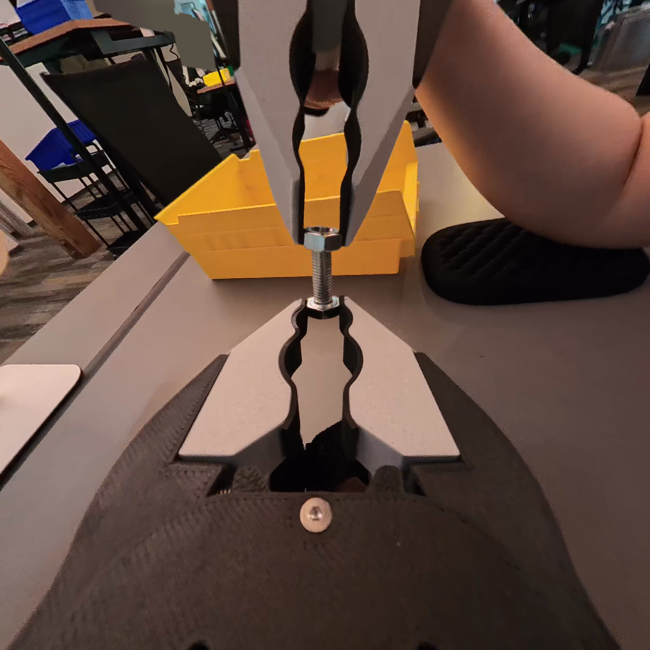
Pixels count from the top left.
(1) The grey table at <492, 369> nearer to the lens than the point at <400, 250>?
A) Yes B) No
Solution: A
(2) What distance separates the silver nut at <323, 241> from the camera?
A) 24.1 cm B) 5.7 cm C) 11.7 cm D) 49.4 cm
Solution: C
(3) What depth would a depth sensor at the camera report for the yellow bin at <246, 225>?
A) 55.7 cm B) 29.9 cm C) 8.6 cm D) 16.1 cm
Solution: B
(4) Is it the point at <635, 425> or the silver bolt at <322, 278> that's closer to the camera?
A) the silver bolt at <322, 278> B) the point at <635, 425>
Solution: A
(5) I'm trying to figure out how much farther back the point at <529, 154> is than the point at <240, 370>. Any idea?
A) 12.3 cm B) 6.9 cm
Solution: A
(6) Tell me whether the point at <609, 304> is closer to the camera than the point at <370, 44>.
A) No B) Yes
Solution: A
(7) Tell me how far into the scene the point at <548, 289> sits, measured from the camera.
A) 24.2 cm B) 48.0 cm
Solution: A
